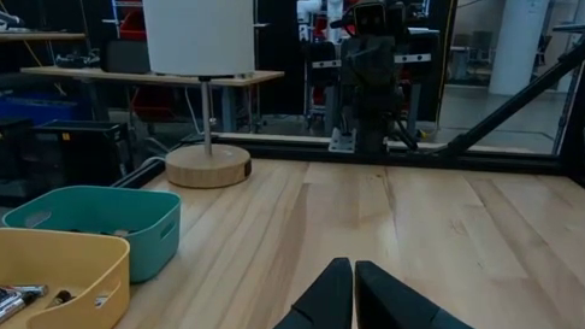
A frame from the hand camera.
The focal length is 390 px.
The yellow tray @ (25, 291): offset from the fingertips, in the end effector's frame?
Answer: left by 10.6 in, down by 5.2 in, forward by 7.9 in
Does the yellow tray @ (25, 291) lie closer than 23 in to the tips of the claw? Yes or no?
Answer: yes
